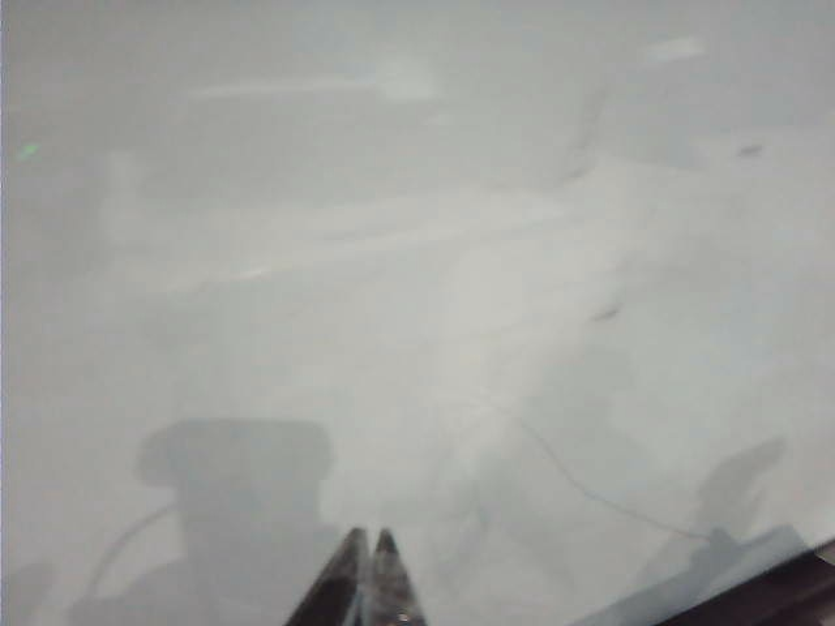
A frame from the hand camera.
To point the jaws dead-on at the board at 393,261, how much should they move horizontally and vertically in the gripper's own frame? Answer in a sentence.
It's 8 mm left and 27 mm down in the gripper's frame.
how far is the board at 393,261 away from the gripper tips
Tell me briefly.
My estimate: 178 mm.
